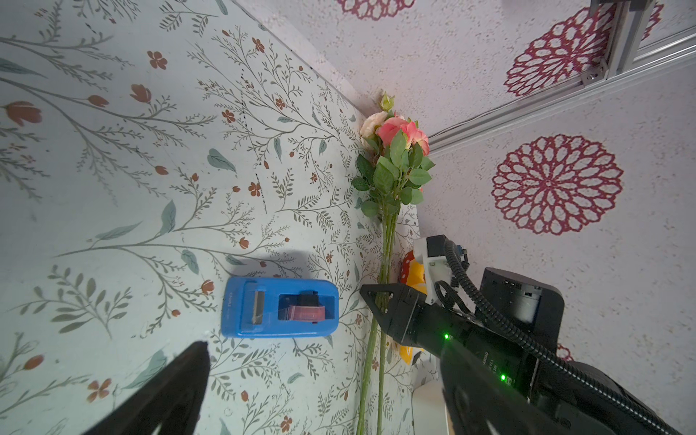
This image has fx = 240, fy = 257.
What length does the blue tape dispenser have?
approximately 11.5 cm
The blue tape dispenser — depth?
approximately 24.1 cm
